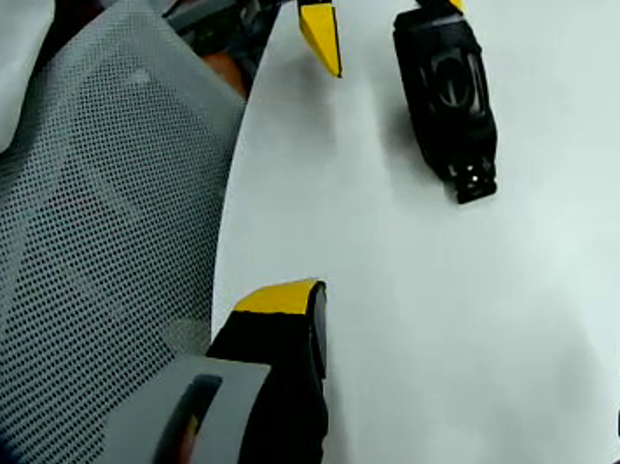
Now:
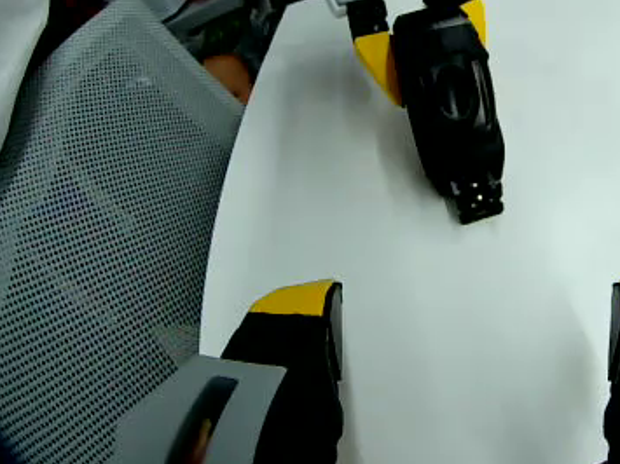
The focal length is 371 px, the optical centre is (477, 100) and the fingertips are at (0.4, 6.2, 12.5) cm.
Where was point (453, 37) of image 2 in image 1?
[450, 33]
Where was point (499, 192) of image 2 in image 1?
[492, 173]
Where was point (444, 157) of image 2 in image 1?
[443, 142]
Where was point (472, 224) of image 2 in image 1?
[468, 204]
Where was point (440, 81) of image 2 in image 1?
[439, 72]
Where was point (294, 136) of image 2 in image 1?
[297, 129]
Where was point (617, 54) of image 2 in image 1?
[601, 49]
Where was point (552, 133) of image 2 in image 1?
[542, 123]
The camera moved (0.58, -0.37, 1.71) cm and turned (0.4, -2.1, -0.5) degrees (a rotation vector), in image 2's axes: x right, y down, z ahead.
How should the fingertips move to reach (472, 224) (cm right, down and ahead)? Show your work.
Match in image 1: (468, 204)
Lens distortion: small
Corrected for the turn = (468, 204) rotated by (-0.4, 2.1, 0.5) degrees = (481, 207)
Disparity in y = 207 - 224 = -17 px
Pixels from centre = 207 - 100 = 107 px
Depth = (focal length * move down - pixels from centre * move ahead) / disparity = (371 * (-0.37) - 107 * 1.71) / (-17) = (-137.27 - 182.97) / (-17) = -320.24 / (-17) = 18.8 cm
Right of the camera ~ -0.3 cm
Down from the camera ~ 6.5 cm
Offset = (right, down, depth) - fingertips = (-0.3, 6.5, 18.8) - (0.4, 6.2, 12.5) = (-0.7, 0.3, 6.3) cm
Would the fingertips close on that exact spot? no
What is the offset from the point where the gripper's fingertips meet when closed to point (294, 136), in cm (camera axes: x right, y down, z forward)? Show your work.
Match in image 1: (297, 129)
Lens distortion: significant, but it mostly cancels in the depth
Corrected for the turn = (297, 129) rotated by (-0.4, 2.1, 0.5) degrees = (313, 130)
Disparity in x = 313 - 294 = 19 px
Pixels from centre = 313 - 477 = -164 px
Depth = (focal length * move right - pixels from centre * move ahead) / disparity = (371 * 0.58 - (-164) * 1.71) / 19 = (215.18 - (-280.44)) / 19 = 495.62 / 19 = 26.1 cm
Right of the camera ~ -14.1 cm
Down from the camera ~ 2.8 cm
Offset = (right, down, depth) - fingertips = (-14.1, 2.8, 26.1) - (0.4, 6.2, 12.5) = (-14.5, -3.4, 13.6) cm
Would the fingertips close on that exact spot? no
